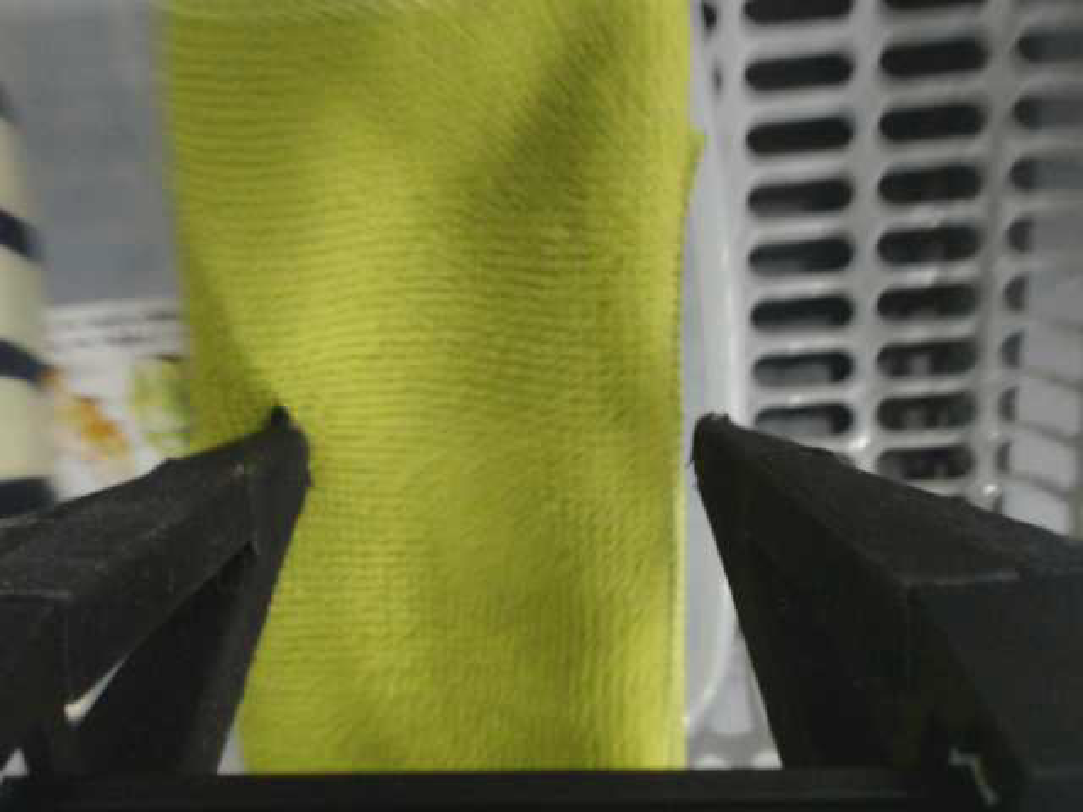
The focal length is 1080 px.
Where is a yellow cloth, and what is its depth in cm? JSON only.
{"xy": [430, 193], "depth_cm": 14.6}
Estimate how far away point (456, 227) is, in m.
0.147
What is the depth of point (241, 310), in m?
0.166
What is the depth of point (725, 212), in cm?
22.9
